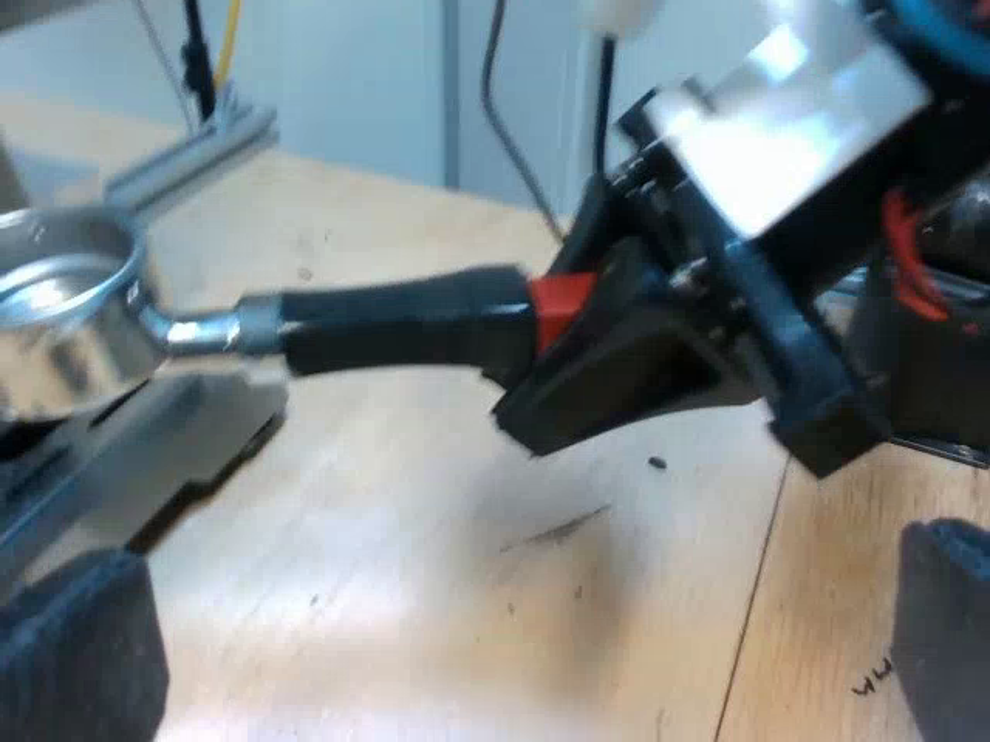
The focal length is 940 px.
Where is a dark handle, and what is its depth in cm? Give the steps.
Pixel: (469, 317)
Edge pixels: (283, 325), (534, 325)
Apparent size = 534 - 283 = 251 px
Actual size ~ 7.0 cm
Depth = focal length * actual size / apparent size = 940 * 7.0 / 251 = 26.2 cm
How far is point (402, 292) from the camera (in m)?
0.27
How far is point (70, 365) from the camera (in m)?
0.27
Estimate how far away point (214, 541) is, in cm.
43.4
